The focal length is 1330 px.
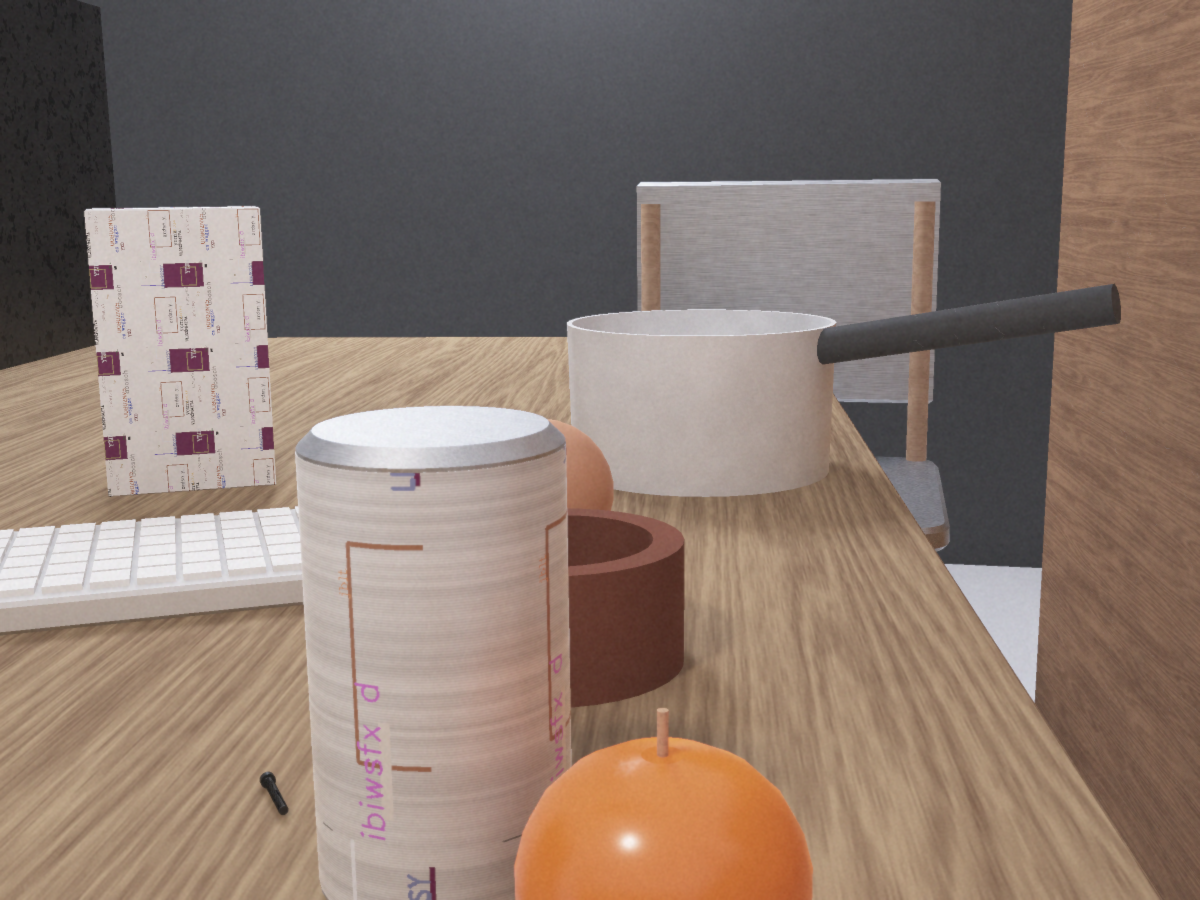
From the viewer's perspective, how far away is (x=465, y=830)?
315 mm

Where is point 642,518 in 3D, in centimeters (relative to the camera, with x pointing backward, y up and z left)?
(-53.7, -2.8, -1.7)

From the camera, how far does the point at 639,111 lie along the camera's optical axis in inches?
116.48

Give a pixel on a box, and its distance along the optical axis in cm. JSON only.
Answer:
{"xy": [181, 348], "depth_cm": 79.6}

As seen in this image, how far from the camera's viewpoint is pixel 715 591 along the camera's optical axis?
60.0 cm

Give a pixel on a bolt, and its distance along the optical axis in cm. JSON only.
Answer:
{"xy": [274, 792], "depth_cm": 39.6}

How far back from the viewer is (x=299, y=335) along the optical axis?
322.7cm

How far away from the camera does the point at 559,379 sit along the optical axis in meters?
1.273

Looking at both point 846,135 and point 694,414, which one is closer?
point 694,414

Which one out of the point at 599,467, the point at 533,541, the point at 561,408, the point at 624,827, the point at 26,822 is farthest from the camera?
the point at 561,408

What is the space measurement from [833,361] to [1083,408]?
79.6 centimetres

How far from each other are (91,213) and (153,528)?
221mm

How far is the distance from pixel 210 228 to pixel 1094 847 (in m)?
0.610

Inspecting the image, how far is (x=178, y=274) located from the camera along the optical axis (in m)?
0.788

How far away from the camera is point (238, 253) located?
0.796 m

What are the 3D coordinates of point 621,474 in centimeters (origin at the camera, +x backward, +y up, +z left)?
(-79.9, -1.5, -1.3)

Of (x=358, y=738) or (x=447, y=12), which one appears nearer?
(x=358, y=738)

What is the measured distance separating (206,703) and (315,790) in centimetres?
15.6

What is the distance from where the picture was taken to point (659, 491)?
0.788 metres
